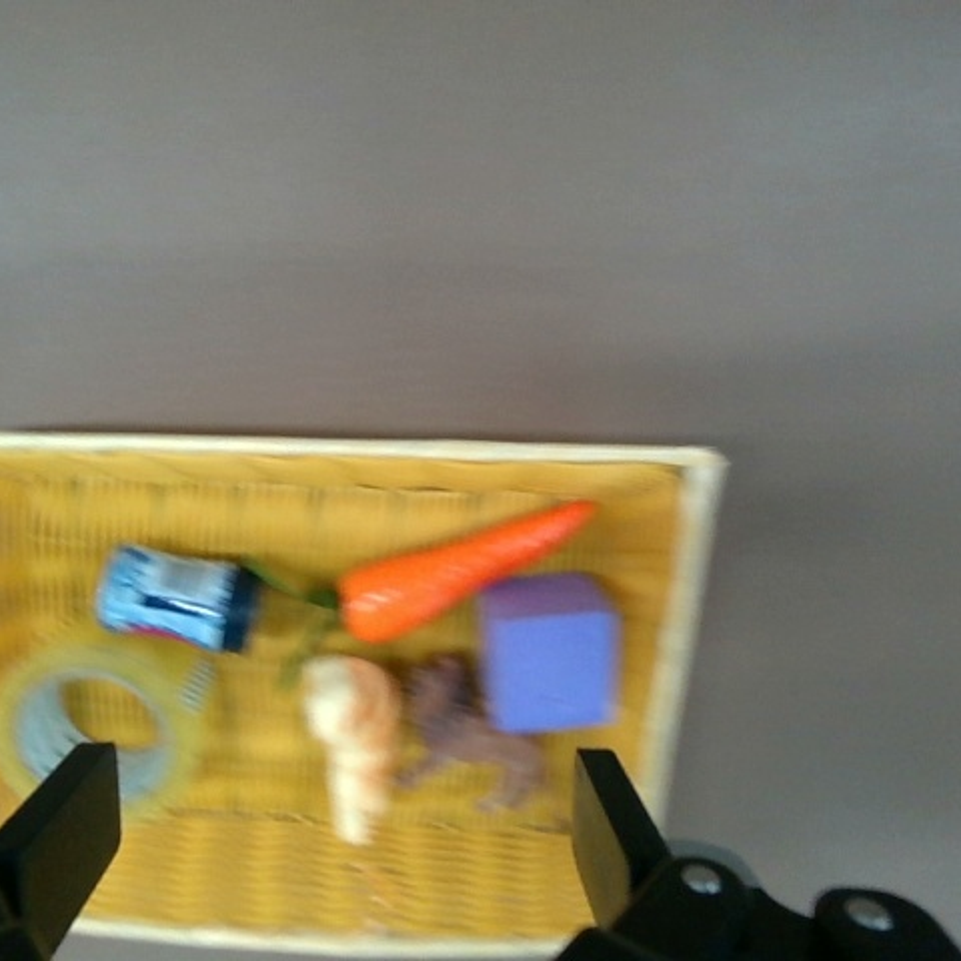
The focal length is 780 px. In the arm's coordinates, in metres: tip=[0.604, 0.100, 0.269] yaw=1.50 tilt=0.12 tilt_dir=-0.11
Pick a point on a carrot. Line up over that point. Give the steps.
Carrot: at (393, 595)
Spot straight below the gripper: (381, 485)
Error right in the picture ≈ 0.005 m
Error up in the picture ≈ -0.056 m
Picture right, in the arm's axes = (cos(yaw), sin(yaw)) = (cos(1.50), sin(1.50)) = (0.071, 0.997)
Picture up, in the arm's axes = (-sin(yaw), cos(yaw)) = (-0.997, 0.071)
Move = error right · picture right + error up · picture up = 0.005 · (0.071, 0.997) + (-0.056) · (-0.997, 0.071) = (0.056, 0.001) m
Goal = tip + move = (0.604, 0.100) + (0.056, 0.001) = (0.660, 0.101) m
Distance to move = √(0.056² + 0.001²) = 0.056 m
Lined up to begin with (within 0.02 m)? 0.056 ≥ 0.02, so no
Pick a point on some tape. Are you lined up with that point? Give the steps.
Tape: at (149, 689)
Spot straight below the gripper: (381, 485)
Error right in the picture ≈ -0.122 m
Error up in the picture ≈ -0.100 m
Picture right, in the arm's axes = (cos(yaw), sin(yaw)) = (cos(1.50), sin(1.50)) = (0.071, 0.997)
Picture up, in the arm's axes = (-sin(yaw), cos(yaw)) = (-0.997, 0.071)
Move = error right · picture right + error up · picture up = -0.122 · (0.071, 0.997) + (-0.100) · (-0.997, 0.071) = (0.091, -0.129) m
Goal = tip + move = (0.604, 0.100) + (0.091, -0.129) = (0.695, -0.029) m
Distance to move = √(0.091² + (-0.129)²) = 0.158 m
Lined up (within 0.02 m)? 0.158 ≥ 0.02, so no
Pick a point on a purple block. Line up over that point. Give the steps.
Purple block: at (549, 625)
Spot straight below the gripper: (381, 485)
Error right in the picture ≈ 0.083 m
Error up in the picture ≈ -0.064 m
Picture right, in the arm's axes = (cos(yaw), sin(yaw)) = (cos(1.50), sin(1.50)) = (0.071, 0.997)
Picture up, in the arm's axes = (-sin(yaw), cos(yaw)) = (-0.997, 0.071)
Move = error right · picture right + error up · picture up = 0.083 · (0.071, 0.997) + (-0.064) · (-0.997, 0.071) = (0.070, 0.078) m
Goal = tip + move = (0.604, 0.100) + (0.070, 0.078) = (0.674, 0.178) m
Distance to move = √(0.070² + 0.078²) = 0.105 m
Lined up to begin with (within 0.02 m)? 0.105 ≥ 0.02, so no
